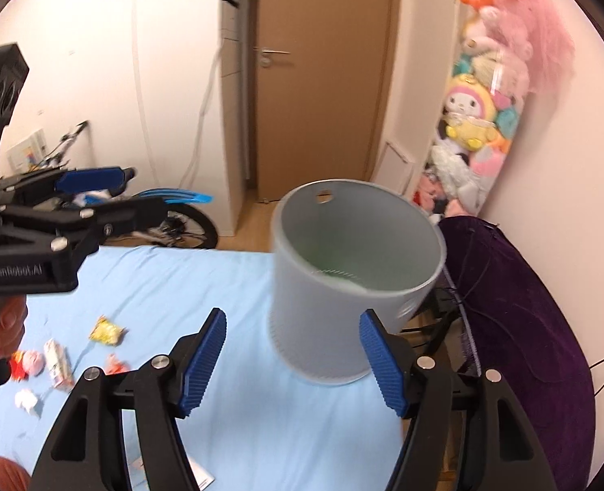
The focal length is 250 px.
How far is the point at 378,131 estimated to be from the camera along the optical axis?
1532 mm

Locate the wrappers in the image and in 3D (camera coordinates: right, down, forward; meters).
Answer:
(106,334), at (-0.426, 0.195, 0.398)

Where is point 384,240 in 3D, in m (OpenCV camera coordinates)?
(0.144, -0.009, 0.421)

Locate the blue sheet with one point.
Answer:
[277, 436]

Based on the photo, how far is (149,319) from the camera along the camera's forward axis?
46.8cm

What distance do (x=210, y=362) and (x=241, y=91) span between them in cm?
153.9

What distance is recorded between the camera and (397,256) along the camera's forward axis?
1.328 feet

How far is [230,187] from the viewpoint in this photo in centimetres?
124.0

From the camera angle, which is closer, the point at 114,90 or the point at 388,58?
the point at 114,90

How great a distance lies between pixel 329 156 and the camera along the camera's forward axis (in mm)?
1578

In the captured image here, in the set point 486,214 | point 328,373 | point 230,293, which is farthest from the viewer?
point 486,214

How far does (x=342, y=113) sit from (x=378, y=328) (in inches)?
61.12

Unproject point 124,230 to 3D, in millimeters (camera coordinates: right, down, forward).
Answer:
(-82, -7, 94)

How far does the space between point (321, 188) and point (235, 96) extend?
1.093 m

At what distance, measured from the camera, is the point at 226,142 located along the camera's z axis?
1075 millimetres

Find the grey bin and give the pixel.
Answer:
[354, 290]

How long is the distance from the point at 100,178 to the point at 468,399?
0.254 m

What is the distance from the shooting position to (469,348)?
430 mm

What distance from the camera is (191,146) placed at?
101.1 cm

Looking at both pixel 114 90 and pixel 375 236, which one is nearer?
pixel 375 236
